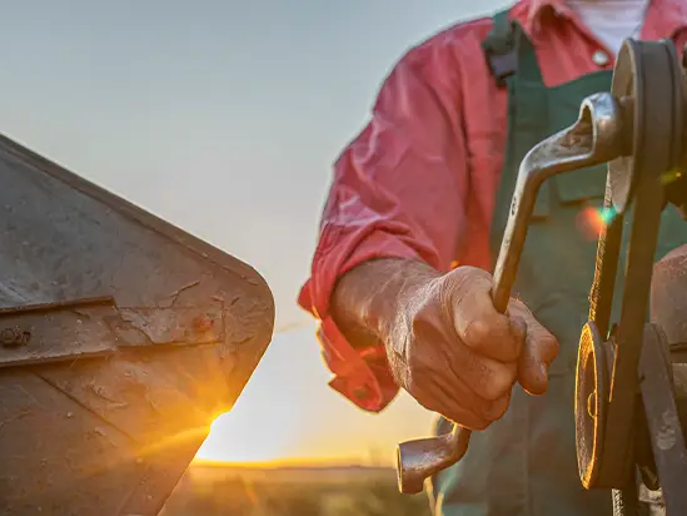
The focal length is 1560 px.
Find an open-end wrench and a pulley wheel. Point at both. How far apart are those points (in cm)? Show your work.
Open-end wrench: pixel (528, 183), depth ≈ 117.2 cm
Pulley wheel: pixel (646, 115), depth ≈ 108.7 cm
Difference across the image ≈ 8.7 cm
Depth difference = 117.2 − 108.7 = 8.5 cm
Straight-line distance = √(difference across the image² + depth difference²) = √(8.7² + 8.5²) = 12.2 cm
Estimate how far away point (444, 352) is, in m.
1.486
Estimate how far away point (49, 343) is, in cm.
155.1
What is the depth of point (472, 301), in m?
1.391
